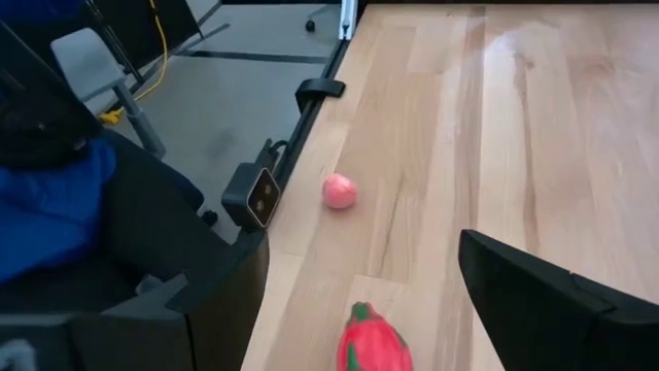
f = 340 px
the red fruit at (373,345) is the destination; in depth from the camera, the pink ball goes closer
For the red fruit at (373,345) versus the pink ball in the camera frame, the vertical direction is down.
